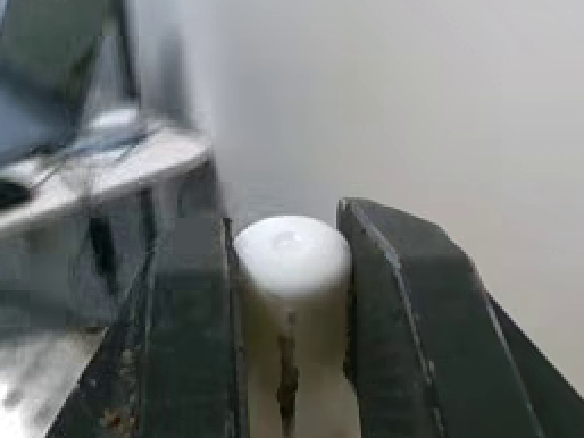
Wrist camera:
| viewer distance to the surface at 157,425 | 0.07 m. |
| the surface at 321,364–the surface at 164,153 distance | 0.88 m. |
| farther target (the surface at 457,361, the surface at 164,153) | The surface at 164,153. |
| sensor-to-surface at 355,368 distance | 0.10 m. |
